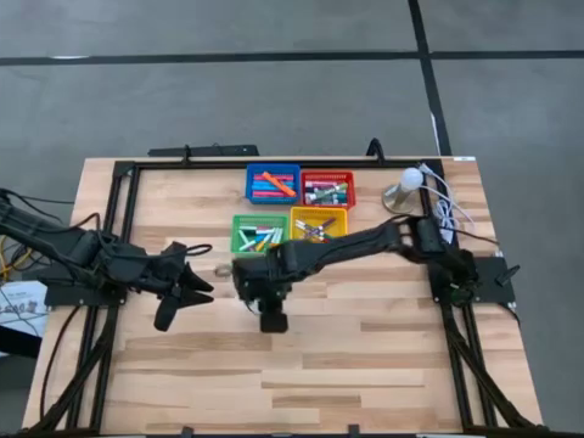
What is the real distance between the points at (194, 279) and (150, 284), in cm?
9.0
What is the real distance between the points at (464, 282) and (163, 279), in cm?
67.4
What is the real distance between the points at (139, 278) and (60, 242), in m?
0.150
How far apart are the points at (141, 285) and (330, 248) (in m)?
0.355
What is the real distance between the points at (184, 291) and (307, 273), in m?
0.235
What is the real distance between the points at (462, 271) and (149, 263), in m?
0.681
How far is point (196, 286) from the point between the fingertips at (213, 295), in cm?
3.9
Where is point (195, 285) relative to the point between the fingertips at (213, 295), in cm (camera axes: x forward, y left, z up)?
0.1, 3.7, 1.9
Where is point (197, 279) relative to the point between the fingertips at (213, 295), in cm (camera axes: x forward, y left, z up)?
-0.6, 3.1, 3.3
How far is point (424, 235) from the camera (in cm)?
71.4
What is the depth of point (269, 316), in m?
0.851
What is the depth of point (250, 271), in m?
0.779
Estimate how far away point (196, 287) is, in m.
0.785
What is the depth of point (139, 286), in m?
0.714
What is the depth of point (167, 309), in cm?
67.0
